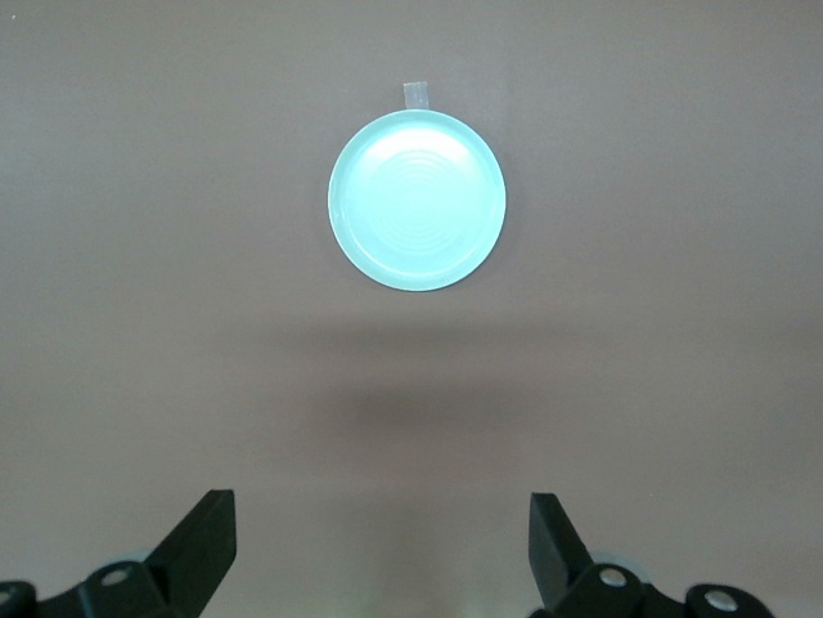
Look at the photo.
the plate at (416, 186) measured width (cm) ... 19
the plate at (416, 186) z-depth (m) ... 0.52
